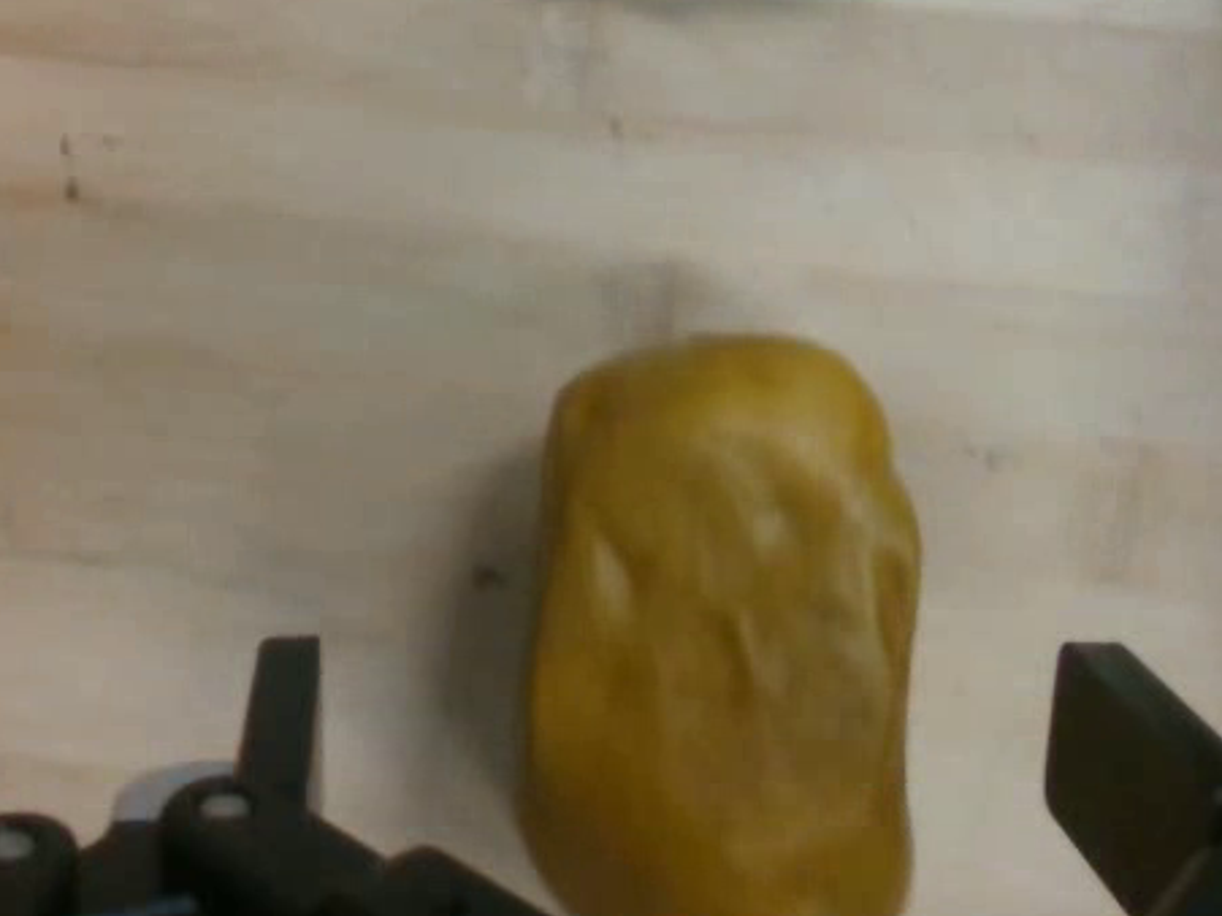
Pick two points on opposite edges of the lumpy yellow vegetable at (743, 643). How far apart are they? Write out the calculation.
Real size ≈ 4.7 cm
Opposite edges: (537, 637), (908, 649)
Size in the image = √((908 − 537)² + (649 − 637)²) = 371 px
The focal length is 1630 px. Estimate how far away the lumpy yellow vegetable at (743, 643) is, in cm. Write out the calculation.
Depth = focal length × real size ÷ size in the image = 1630 × 4.7 ÷ 371 = 20.6 cm
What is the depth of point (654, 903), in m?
0.208
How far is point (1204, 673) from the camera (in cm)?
25.0
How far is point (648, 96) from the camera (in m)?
0.278
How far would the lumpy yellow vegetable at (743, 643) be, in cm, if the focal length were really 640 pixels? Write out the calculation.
Depth = focal length × real size ÷ size in the image = 640 × 4.7 ÷ 371 = 8.1 cm
